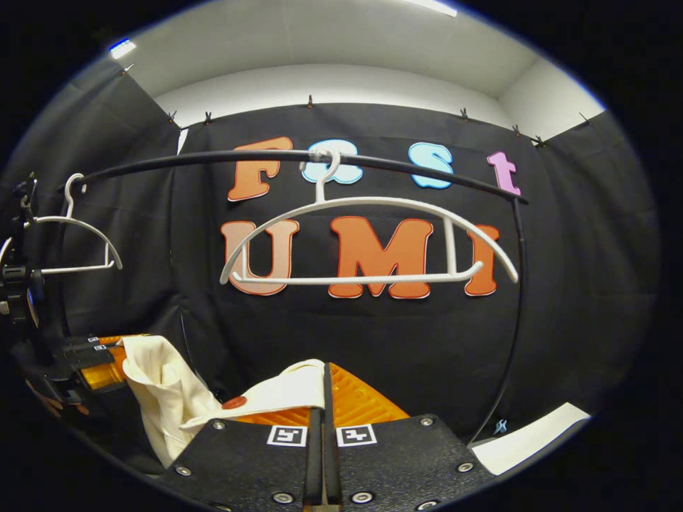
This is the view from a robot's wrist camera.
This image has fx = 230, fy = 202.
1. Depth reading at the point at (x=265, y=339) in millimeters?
820 mm
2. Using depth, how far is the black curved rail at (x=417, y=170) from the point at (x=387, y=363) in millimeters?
788 mm
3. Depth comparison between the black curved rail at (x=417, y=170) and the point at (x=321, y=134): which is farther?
the point at (x=321, y=134)
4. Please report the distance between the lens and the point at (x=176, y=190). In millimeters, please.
755 mm
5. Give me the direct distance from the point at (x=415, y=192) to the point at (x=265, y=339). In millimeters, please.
915 mm
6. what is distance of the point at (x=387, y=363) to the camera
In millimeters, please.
798 mm
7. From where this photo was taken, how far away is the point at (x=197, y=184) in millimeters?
819 mm
